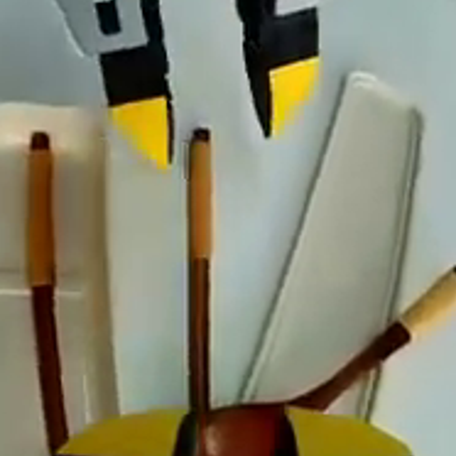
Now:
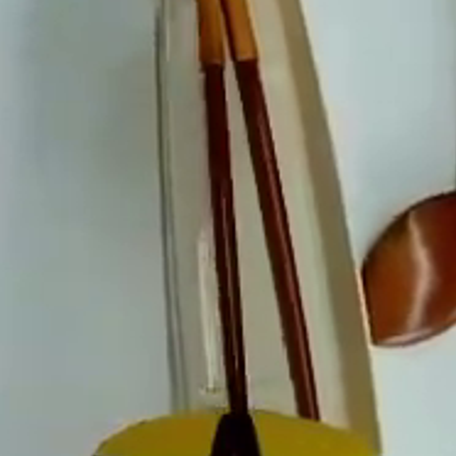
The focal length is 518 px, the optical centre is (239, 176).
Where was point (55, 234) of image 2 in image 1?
out of view
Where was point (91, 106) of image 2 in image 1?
out of view
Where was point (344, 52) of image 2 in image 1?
[160, 261]
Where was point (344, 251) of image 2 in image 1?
out of view
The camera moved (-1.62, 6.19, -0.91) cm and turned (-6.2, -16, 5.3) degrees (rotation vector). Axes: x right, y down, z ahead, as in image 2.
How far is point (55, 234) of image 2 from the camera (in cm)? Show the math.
In image 1: out of view, so can't triangulate
Depth: about 16.0 cm
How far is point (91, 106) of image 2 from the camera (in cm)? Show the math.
In image 1: out of view, so can't triangulate
Depth: about 18.1 cm
